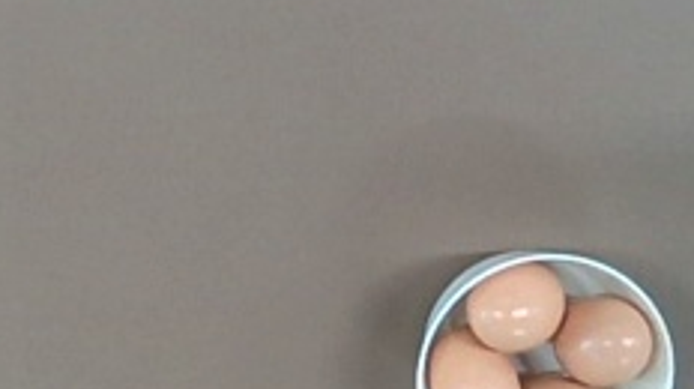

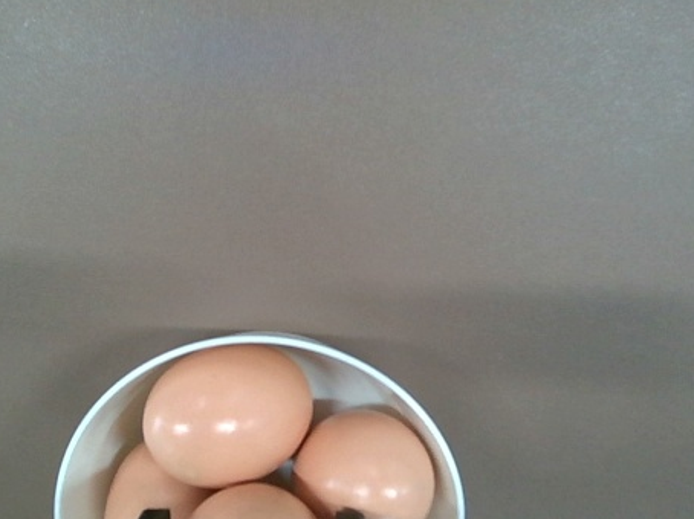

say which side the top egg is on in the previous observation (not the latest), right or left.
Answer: right
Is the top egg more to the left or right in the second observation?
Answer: left
